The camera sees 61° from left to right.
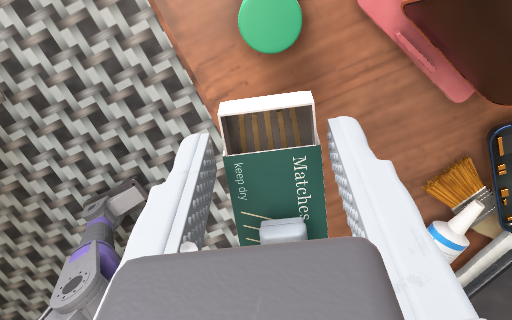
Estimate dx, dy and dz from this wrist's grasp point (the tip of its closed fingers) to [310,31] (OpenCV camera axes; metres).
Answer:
(0.023, -0.062, 0.059)

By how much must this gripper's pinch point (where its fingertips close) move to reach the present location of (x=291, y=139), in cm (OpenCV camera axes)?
(0.8, -0.2, 0.1)

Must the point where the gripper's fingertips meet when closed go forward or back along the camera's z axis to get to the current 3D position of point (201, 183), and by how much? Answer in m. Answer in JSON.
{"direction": "back", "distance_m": 0.028}

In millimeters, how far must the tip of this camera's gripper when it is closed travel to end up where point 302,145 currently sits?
13

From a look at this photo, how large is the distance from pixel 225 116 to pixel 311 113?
0.033m

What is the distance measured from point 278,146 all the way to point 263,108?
2.5 centimetres

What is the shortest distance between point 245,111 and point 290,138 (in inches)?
1.04

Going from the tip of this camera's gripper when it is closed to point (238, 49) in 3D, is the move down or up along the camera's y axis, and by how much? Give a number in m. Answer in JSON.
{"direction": "up", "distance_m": 0.054}

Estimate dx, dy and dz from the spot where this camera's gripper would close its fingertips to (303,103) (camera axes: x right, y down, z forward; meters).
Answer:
(0.011, -0.014, -0.019)

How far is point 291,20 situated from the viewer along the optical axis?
20.8cm

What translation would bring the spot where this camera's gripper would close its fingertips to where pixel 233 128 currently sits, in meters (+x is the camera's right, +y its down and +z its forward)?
(-0.014, -0.006, -0.002)

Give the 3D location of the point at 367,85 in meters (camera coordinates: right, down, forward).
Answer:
(0.062, -0.042, 0.241)

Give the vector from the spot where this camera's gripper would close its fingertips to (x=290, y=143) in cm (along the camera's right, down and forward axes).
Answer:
(0.8, -0.1, 0.1)

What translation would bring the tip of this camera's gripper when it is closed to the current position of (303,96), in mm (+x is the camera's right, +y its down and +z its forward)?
(11, -17, -13)

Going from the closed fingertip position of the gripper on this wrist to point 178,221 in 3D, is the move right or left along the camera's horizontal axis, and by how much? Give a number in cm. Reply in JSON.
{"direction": "left", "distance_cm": 2.6}

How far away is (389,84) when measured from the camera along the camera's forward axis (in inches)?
9.45

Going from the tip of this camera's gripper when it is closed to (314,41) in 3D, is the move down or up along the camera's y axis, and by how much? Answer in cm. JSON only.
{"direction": "up", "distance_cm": 5.7}

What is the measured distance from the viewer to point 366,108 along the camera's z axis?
0.810 feet

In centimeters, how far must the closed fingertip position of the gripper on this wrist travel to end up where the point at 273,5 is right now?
7.7

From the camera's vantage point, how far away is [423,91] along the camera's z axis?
24.2 centimetres
